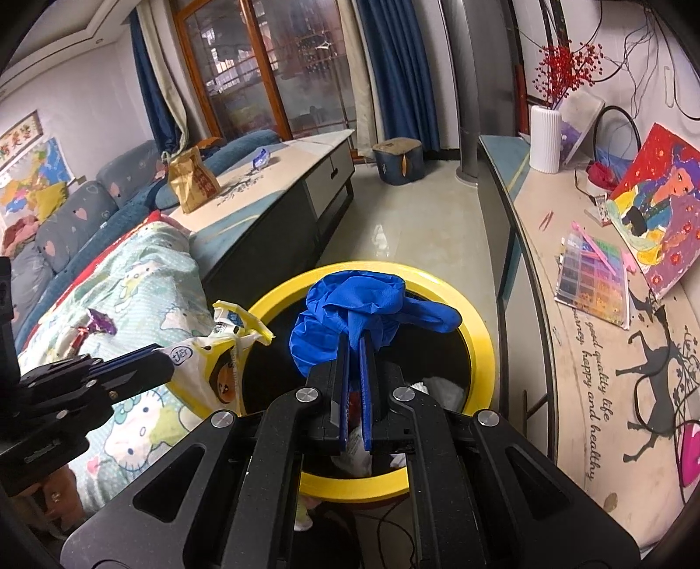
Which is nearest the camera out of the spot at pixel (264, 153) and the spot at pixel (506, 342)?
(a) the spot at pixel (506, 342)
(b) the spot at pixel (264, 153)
(a) the spot at pixel (506, 342)
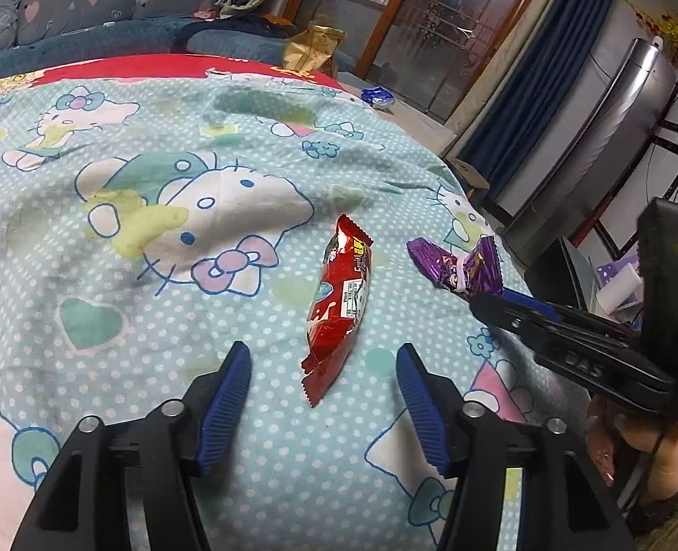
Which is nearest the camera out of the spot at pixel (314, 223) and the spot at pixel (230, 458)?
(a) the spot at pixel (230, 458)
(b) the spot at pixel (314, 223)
(a) the spot at pixel (230, 458)
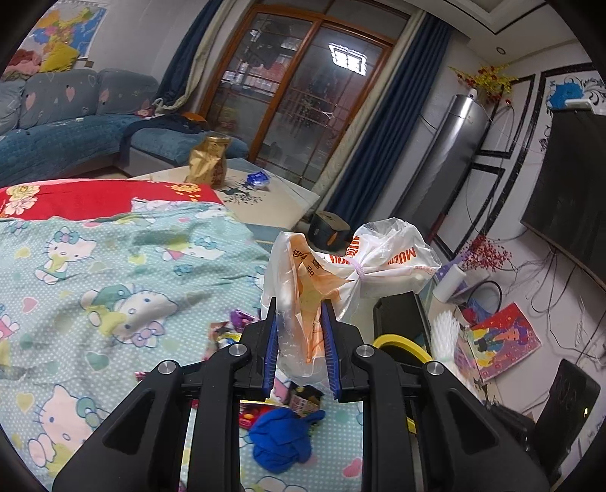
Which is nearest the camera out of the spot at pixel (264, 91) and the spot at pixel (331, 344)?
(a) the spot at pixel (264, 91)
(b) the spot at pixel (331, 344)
(b) the spot at pixel (331, 344)
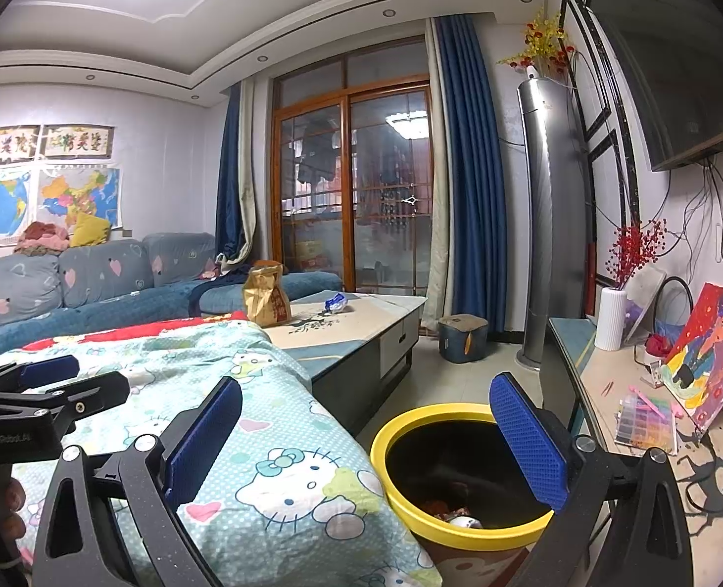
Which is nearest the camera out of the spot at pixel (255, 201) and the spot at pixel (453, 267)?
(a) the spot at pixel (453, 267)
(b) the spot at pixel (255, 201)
(a) the spot at pixel (453, 267)
